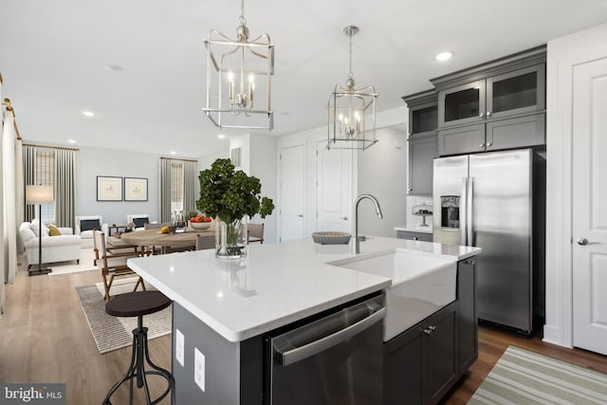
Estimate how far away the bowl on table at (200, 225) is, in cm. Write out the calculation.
Endpoints: (189, 225), (211, 225)
Real span: about 32.0 cm
Apparent span = 211 - 189 = 22 px
Focal length: about 310 px
Depth = focal length * real span / apparent span = 310 * 32.0 / 22 = 450.9 cm
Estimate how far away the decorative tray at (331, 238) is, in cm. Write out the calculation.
Endpoints: (311, 236), (351, 236)
Real span: about 28.5 cm
Apparent span = 351 - 311 = 40 px
Depth = focal length * real span / apparent span = 310 * 28.5 / 40 = 220.9 cm
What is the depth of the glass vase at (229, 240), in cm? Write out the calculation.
Endpoints: (237, 220), (236, 258)
Real span: about 20.3 cm
Apparent span = sqrt((237 - 236)^2 + (258 - 220)^2) = 38 px
Depth = focal length * real span / apparent span = 310 * 20.3 / 38 = 165.6 cm
